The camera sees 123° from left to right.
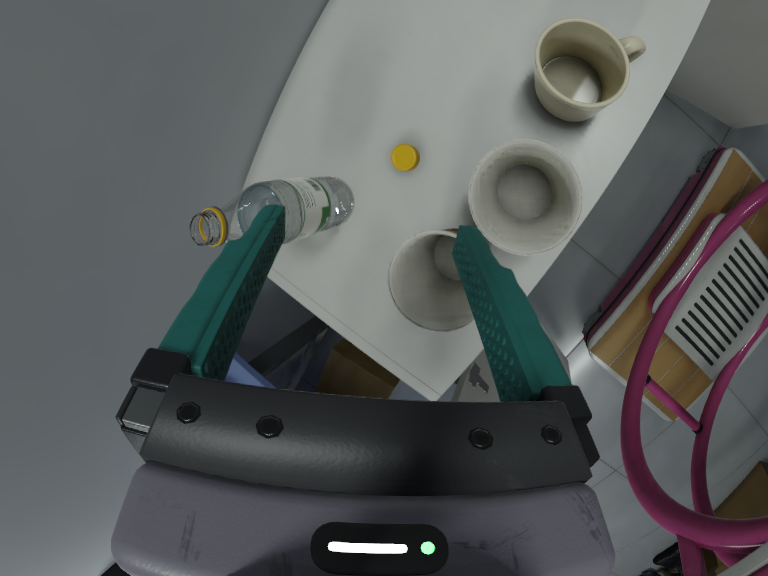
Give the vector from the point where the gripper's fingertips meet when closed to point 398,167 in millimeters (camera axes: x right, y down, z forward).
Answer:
(22, -105, 213)

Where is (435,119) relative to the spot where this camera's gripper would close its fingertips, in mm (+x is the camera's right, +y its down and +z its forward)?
(62, -157, 193)

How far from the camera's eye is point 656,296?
2.532 ft

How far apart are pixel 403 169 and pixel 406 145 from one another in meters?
0.027

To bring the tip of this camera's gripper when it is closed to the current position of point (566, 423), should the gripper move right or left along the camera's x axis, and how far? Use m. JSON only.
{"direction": "right", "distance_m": 0.043}

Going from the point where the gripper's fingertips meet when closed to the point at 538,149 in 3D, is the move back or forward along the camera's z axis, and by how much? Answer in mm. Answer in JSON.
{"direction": "forward", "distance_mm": 83}

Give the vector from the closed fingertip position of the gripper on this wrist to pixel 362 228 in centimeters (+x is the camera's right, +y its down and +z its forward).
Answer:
(-2.0, -4.5, 26.6)

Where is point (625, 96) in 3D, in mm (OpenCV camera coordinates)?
(249, -198, 274)

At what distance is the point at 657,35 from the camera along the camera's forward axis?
23.2 cm

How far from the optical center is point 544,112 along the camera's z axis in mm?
314

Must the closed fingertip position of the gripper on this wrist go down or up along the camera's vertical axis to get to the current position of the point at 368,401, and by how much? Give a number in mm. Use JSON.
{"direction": "down", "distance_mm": 48}

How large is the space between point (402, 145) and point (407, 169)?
2.7 centimetres

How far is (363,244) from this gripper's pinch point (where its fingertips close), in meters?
0.274

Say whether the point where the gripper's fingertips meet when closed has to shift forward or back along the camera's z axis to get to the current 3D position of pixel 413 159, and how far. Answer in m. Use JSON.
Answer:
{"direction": "forward", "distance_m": 0.204}

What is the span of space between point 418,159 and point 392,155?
29 millimetres

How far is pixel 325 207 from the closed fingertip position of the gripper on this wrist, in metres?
0.209

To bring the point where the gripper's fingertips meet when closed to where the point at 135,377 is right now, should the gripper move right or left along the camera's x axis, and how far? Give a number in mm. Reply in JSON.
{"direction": "left", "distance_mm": 50}

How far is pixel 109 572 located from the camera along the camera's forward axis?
73.4cm

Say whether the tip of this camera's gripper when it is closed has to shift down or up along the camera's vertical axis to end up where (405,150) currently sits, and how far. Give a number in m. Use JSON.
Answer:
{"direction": "up", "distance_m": 0.123}

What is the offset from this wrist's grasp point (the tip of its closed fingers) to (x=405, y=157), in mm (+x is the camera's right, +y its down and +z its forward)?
(29, -115, 207)
